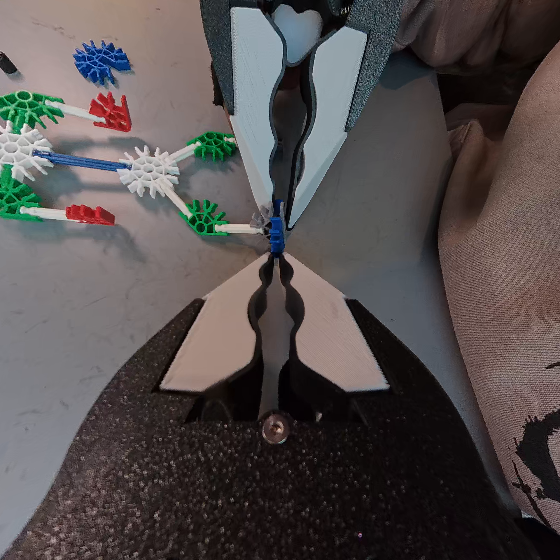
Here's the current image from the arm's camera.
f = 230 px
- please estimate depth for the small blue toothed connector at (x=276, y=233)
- 0.142 m
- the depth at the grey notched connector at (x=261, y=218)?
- 0.154 m
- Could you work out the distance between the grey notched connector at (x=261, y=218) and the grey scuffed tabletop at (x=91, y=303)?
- 0.119 m
